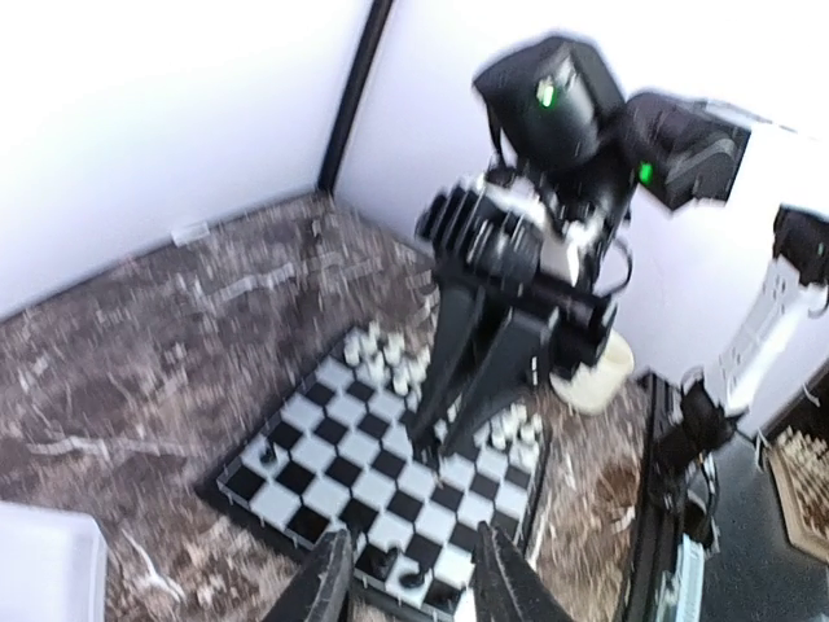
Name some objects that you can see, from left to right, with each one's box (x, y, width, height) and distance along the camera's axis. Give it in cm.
black and white chessboard: [199, 329, 349, 293], 39.3 cm
white chess piece: [343, 340, 17, 27], 49.8 cm
white chess piece: [360, 334, 18, 25], 51.5 cm
white chess piece: [368, 354, 18, 30], 49.2 cm
white chess piece: [383, 342, 20, 25], 50.8 cm
white chess piece: [387, 333, 18, 18], 51.2 cm
white chess piece: [392, 368, 17, 29], 49.0 cm
black chess piece: [399, 566, 27, 24], 31.5 cm
white chess piece: [518, 443, 22, 27], 46.2 cm
white chess piece: [519, 422, 16, 22], 48.1 cm

